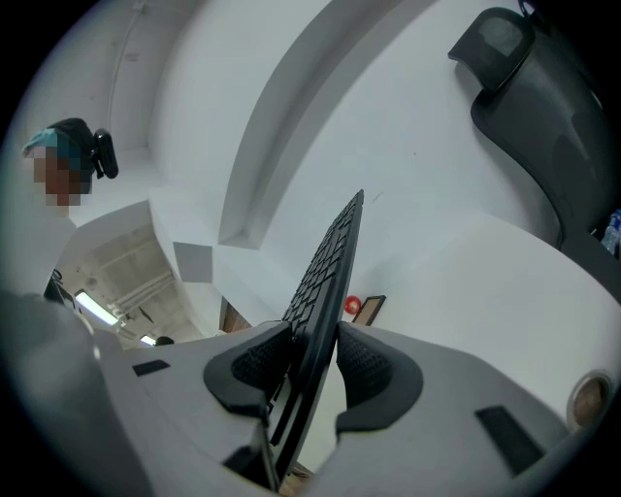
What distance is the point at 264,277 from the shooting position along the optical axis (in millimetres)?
713

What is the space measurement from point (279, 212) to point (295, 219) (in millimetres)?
81

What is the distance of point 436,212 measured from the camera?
0.368 meters

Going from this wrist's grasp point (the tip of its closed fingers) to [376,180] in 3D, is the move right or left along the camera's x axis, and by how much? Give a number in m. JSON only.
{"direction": "right", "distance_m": 0.210}

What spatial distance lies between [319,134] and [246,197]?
0.415 meters

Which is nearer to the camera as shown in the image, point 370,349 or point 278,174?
point 370,349

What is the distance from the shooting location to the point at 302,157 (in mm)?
481

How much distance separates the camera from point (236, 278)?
0.678m

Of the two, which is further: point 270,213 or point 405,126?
point 270,213

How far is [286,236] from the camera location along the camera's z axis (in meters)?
0.655

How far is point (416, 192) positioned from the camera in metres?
0.375

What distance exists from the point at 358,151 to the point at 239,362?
52.5 cm

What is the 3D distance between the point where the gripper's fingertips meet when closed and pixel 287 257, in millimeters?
607

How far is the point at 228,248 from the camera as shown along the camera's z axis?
70.1 centimetres

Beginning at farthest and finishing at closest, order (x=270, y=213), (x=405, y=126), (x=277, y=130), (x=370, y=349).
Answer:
(x=270, y=213)
(x=277, y=130)
(x=405, y=126)
(x=370, y=349)

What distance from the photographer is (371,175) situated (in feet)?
1.366

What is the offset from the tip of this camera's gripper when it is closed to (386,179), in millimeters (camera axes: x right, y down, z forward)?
(237, -265, 294)

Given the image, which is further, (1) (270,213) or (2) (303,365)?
(1) (270,213)

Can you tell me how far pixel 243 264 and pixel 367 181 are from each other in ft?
2.160

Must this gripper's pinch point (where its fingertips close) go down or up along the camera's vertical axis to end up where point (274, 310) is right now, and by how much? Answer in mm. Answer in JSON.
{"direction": "down", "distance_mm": 240}

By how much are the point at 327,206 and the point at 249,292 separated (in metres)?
0.539

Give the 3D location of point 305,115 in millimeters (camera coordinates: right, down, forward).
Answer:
(-24, -459, 405)

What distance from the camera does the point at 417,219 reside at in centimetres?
40.4

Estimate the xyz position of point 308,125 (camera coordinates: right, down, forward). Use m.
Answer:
(-0.014, -0.421, 0.420)

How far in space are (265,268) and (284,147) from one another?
0.567 meters

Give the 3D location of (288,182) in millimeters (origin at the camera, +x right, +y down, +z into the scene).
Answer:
(-92, -255, 545)

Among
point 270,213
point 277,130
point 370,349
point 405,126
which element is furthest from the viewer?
point 270,213
